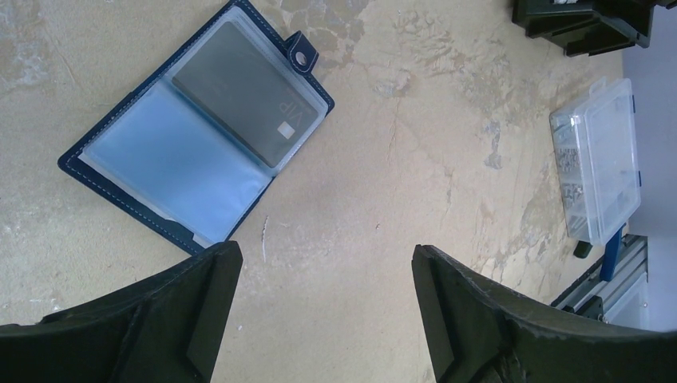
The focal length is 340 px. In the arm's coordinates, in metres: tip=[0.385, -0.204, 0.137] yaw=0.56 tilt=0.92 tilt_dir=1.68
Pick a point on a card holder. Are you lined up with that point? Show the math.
Card holder: at (187, 152)
Where the gripper would land if lowered straight down: (249, 220)
Offset right in the picture: about -0.043 m
Offset up in the picture: about 0.047 m
Picture right, in the arm's axes = (cos(yaw), sin(yaw)) = (cos(0.56), sin(0.56)) = (0.847, 0.531)
Picture up, in the arm's axes = (-sin(yaw), cos(yaw)) = (-0.531, 0.847)
Move = offset right * picture right + offset up * picture up = -0.043 * (0.847, 0.531) + 0.047 * (-0.531, 0.847) = (-0.061, 0.017) m
Goal = tip + move = (0.385, -0.204) + (-0.061, 0.017) = (0.324, -0.187) m
Distance to move = sqrt((-0.061)^2 + 0.017^2) = 0.063 m
Lined up (within 0.02 m)? 0.063 >= 0.02, so no
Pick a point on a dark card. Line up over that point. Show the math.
Dark card: at (229, 79)
Where the gripper would land if lowered straight down: (249, 220)
Offset right in the picture: about -0.019 m
Offset up in the picture: about 0.094 m
Picture right, in the arm's axes = (cos(yaw), sin(yaw)) = (cos(0.56), sin(0.56)) = (0.847, 0.531)
Picture up, in the arm's axes = (-sin(yaw), cos(yaw)) = (-0.531, 0.847)
Move = offset right * picture right + offset up * picture up = -0.019 * (0.847, 0.531) + 0.094 * (-0.531, 0.847) = (-0.066, 0.070) m
Goal = tip + move = (0.385, -0.204) + (-0.066, 0.070) = (0.319, -0.134) m
Distance to move = sqrt((-0.066)^2 + 0.070^2) = 0.096 m
Already lined up (within 0.02 m)? 0.096 >= 0.02, so no
